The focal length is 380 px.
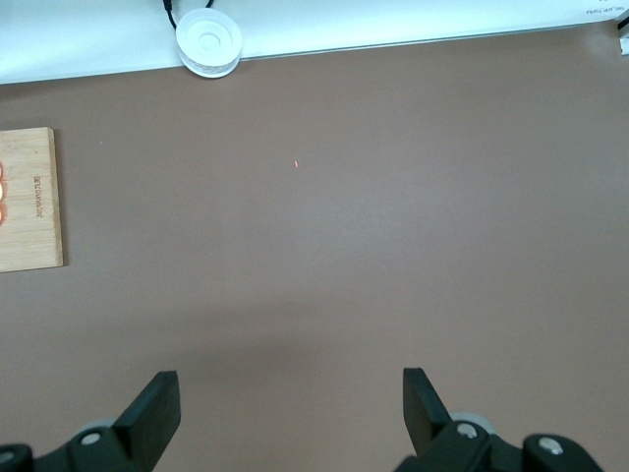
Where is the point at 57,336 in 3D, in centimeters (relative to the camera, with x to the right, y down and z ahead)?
(-43.9, 16.8, 63.7)

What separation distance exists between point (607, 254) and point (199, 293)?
2.324 feet

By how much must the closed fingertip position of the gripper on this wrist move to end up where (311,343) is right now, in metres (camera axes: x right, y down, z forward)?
(0.001, 0.119, 0.479)

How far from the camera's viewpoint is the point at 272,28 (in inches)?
26.25

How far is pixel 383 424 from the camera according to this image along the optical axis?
637mm

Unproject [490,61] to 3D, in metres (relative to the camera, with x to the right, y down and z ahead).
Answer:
(0.308, -0.312, 0.668)

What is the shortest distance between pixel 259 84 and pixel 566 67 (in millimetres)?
544

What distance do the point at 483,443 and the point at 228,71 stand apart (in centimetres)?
68.3

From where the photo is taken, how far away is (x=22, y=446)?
0.10 m

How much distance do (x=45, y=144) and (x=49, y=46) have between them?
17.9 cm

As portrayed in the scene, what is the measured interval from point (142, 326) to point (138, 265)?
0.345 ft

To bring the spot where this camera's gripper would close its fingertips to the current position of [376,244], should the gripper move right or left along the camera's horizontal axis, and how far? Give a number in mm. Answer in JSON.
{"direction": "right", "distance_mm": 113}

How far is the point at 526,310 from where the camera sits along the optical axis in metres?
0.65

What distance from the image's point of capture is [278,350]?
64.1 cm

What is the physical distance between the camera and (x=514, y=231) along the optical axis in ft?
2.15

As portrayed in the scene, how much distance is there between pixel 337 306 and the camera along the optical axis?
646 millimetres

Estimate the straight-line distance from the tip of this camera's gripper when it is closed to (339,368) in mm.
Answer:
506

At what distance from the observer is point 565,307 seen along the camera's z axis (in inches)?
25.55

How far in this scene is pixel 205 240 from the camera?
64.9 centimetres

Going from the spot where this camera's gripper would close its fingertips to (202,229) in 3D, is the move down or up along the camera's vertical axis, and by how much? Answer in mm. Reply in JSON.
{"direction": "up", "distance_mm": 73}

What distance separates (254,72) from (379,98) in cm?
22.5

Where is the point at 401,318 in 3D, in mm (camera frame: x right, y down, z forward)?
(144, 137, 646)
